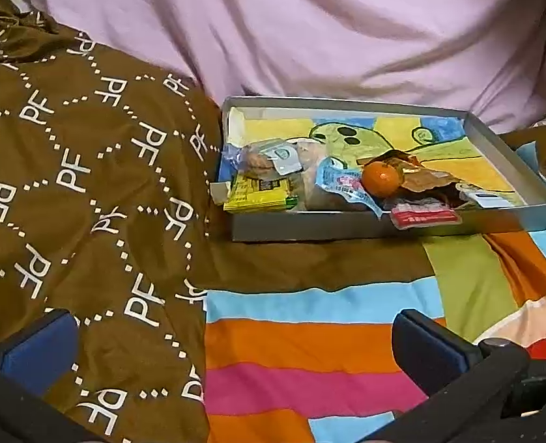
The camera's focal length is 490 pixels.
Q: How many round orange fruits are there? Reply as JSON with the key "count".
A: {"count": 1}
Q: What's the camera's distance to the yellow packet located at (255, 196)?
A: The distance between the camera and the yellow packet located at (255, 196) comes out to 402 mm.
Q: Which of the two, the tangerine located at (382, 177) or the shallow grey tray located at (506, 164), is further from the camera?
A: When the tangerine located at (382, 177) and the shallow grey tray located at (506, 164) are compared by camera distance, the farther is the shallow grey tray.
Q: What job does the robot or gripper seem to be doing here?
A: Picking up or sorting assorted items
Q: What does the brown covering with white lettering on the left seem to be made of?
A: It seems to be made of fabric.
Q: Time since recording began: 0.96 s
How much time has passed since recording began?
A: 0.96 s
Q: What depth would a depth sensor at the camera report for the red-and-white packet located at (421, 217)?
A: Judging by eye, the red-and-white packet located at (421, 217) is 416 mm from the camera.
